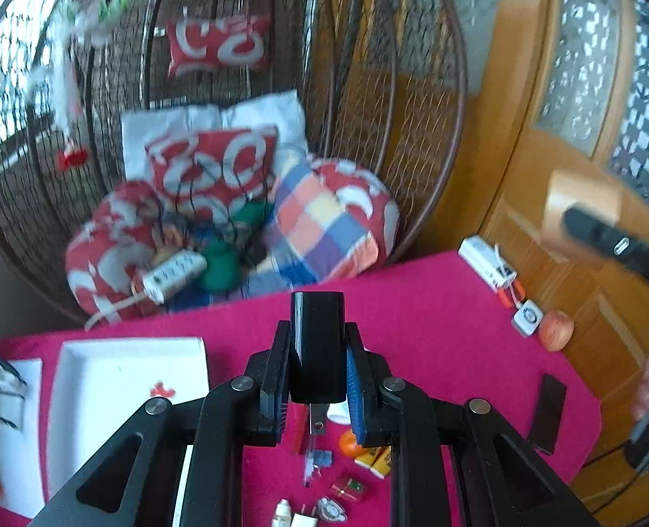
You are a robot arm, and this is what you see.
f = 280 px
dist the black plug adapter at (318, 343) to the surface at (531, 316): 0.596 meters
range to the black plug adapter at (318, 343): 0.096 meters
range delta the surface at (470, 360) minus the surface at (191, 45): -0.112 meters
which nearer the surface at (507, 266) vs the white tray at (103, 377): the white tray at (103, 377)
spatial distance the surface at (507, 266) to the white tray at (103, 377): 0.807 meters
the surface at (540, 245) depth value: 0.487 meters
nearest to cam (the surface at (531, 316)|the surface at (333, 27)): the surface at (531, 316)
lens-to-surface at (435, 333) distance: 0.458 meters
